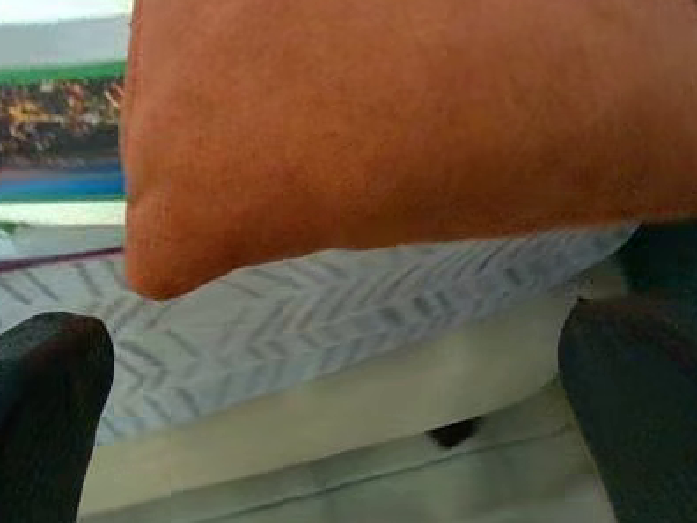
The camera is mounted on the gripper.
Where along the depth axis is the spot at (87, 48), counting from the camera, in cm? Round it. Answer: Around 34 centimeters.
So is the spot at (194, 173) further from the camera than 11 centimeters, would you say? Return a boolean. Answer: True
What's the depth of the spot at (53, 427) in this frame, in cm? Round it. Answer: Looks like 8 centimeters.
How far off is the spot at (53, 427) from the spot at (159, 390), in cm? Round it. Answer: Estimated: 33 centimeters.
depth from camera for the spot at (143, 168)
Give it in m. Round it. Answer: The depth is 0.23 meters.
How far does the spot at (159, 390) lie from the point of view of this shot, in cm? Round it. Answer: Roughly 39 centimeters from the viewpoint.
